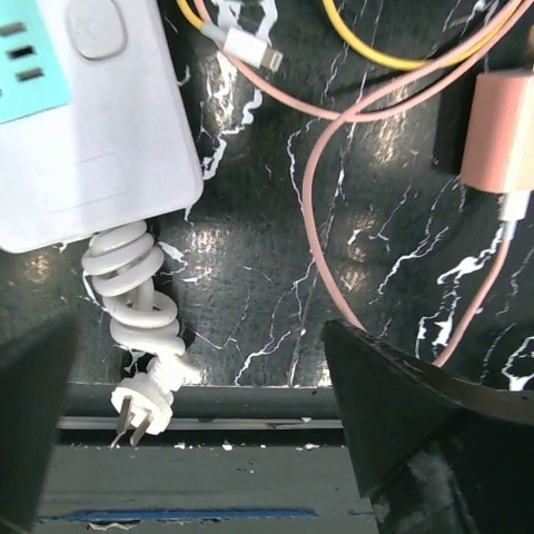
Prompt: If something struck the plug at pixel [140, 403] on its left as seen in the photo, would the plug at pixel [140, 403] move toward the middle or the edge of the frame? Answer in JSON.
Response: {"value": "the middle"}

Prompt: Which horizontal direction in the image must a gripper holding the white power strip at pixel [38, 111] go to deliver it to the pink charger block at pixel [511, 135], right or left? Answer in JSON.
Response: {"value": "right"}

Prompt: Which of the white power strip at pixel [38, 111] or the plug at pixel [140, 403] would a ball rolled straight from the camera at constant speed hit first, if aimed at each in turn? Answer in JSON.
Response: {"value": "the white power strip"}

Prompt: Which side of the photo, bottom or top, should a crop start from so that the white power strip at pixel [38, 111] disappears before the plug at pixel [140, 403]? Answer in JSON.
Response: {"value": "top"}

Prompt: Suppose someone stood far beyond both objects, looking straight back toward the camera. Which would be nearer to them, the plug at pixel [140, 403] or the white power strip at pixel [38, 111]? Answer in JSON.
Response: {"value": "the plug"}

